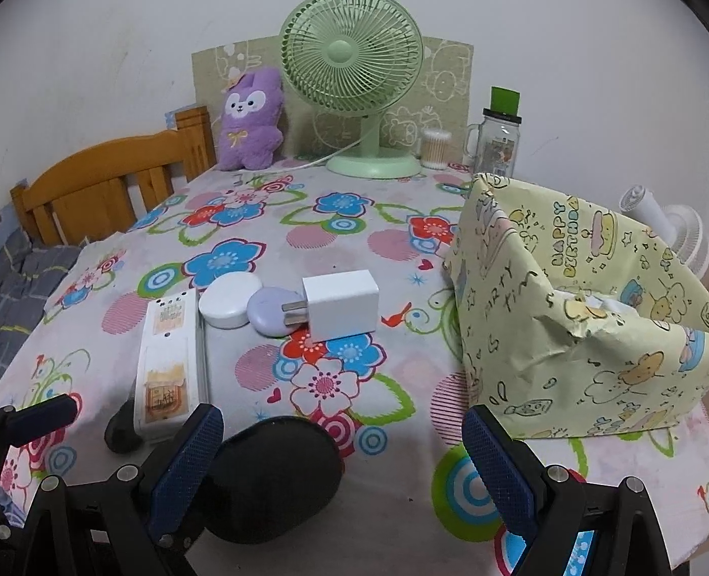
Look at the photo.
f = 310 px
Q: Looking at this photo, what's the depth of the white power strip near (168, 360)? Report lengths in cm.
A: Roughly 16.3 cm.
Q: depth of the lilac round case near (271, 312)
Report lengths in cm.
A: Roughly 20.5 cm.
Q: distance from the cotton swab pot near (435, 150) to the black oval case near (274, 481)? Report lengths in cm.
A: Roughly 58.5 cm.
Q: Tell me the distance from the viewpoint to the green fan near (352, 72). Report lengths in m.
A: Roughly 0.358 m.
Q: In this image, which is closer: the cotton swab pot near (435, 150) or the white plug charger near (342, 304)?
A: The white plug charger.
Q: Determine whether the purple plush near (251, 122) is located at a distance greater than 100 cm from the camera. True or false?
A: False.
